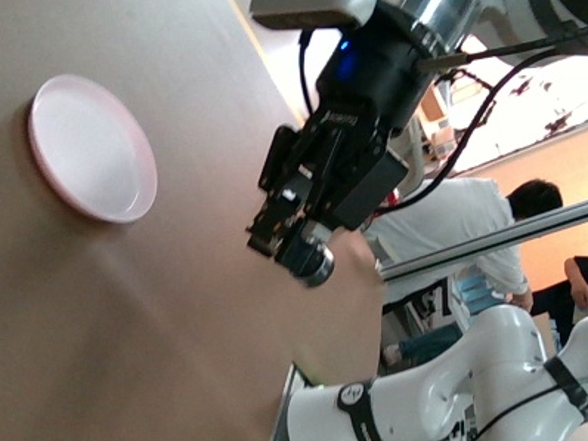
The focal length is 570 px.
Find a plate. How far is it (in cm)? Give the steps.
Pixel: (93, 151)
Edges: (37, 95), (150, 208)
Apparent span = √((150 - 37)² + (208 - 95)²) = 160 px
Real span ≈ 18.5 cm
Distance from the camera = focal length × real span / apparent span = 570 × 18.5 / 160 = 65.9 cm
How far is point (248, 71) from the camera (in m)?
1.222
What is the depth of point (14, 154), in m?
0.612
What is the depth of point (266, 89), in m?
1.277
